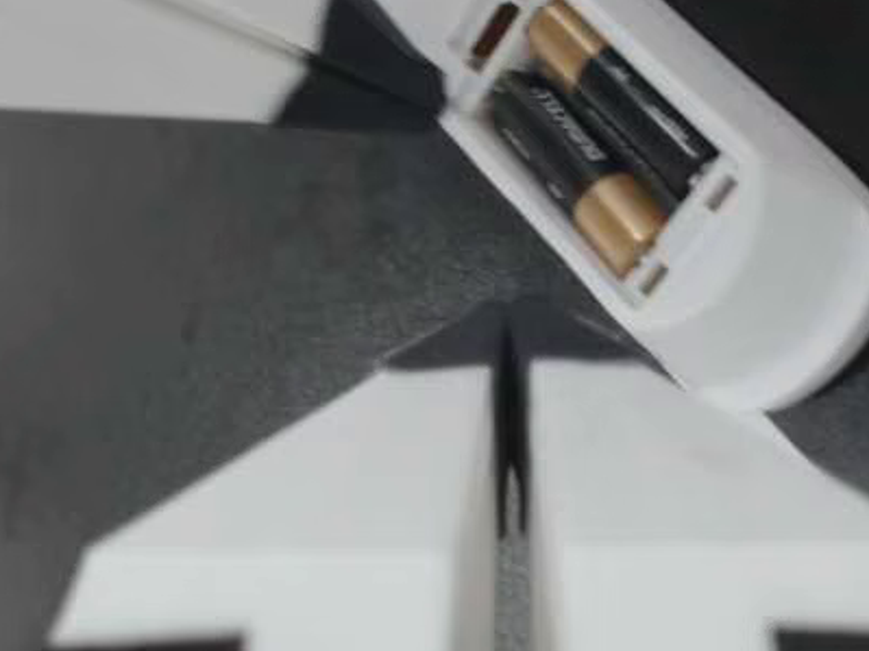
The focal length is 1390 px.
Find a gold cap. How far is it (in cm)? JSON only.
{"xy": [565, 42], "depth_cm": 25.8}
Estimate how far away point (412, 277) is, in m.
0.313
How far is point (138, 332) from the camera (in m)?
0.377
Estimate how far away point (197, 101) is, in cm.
20.5
